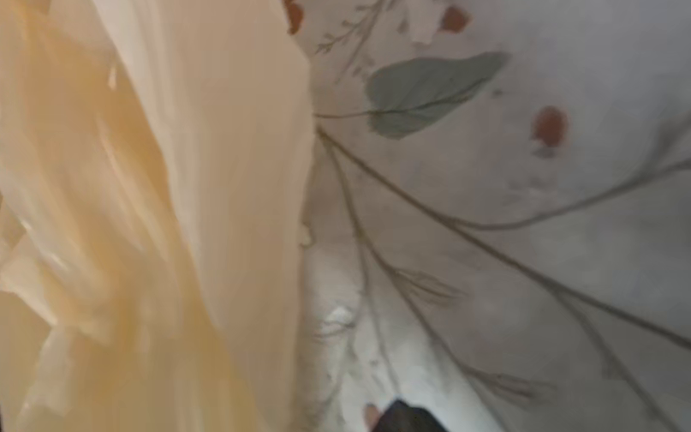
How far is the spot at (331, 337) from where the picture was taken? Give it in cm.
15.2 centimetres.

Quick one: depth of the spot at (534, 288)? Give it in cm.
12.9 centimetres.

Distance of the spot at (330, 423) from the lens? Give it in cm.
15.2 centimetres.

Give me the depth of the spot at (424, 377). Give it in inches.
5.5 inches.

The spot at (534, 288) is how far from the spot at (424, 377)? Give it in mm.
30 millimetres.

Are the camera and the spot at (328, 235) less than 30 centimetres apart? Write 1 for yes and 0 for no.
1

